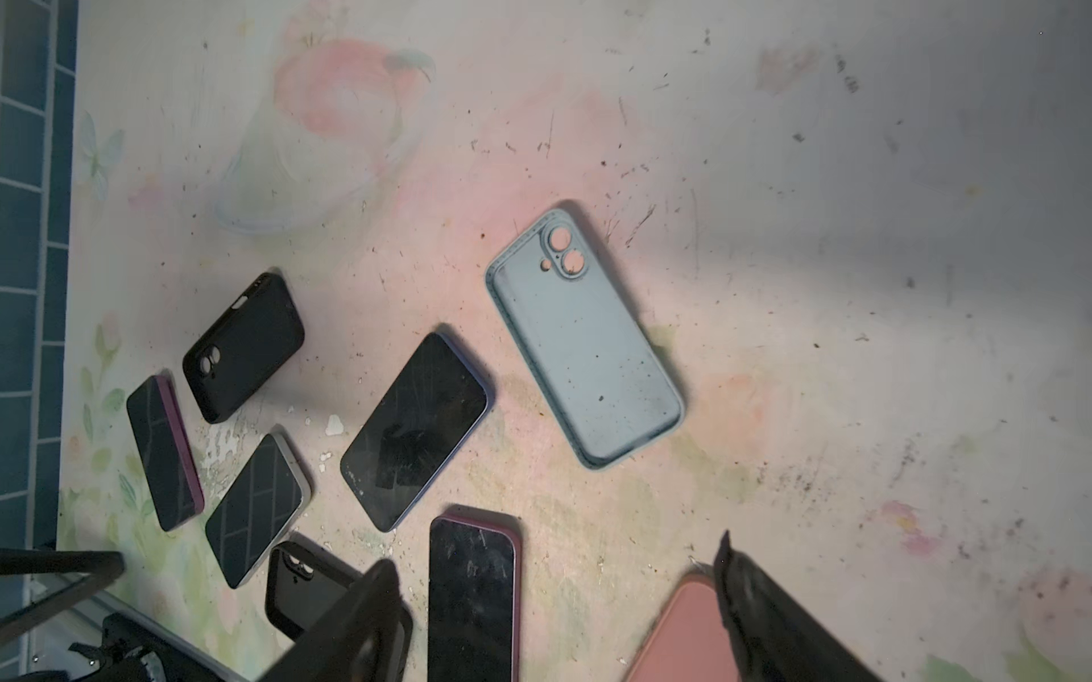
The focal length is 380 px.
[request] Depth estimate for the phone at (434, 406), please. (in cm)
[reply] 28.1 centimeters
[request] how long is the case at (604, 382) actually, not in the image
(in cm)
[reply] 15.3 centimeters
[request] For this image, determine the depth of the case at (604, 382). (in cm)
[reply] 24.6 centimeters
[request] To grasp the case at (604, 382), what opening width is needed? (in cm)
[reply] 7.5 centimeters
